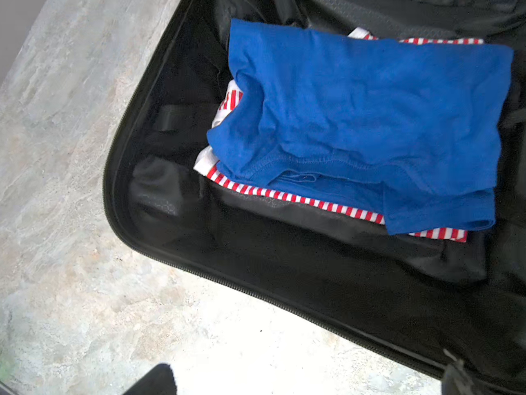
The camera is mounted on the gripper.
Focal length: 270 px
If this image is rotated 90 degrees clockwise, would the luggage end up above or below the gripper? below
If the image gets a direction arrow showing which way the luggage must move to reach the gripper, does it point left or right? left
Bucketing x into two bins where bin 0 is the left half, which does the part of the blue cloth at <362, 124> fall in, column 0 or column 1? column 1
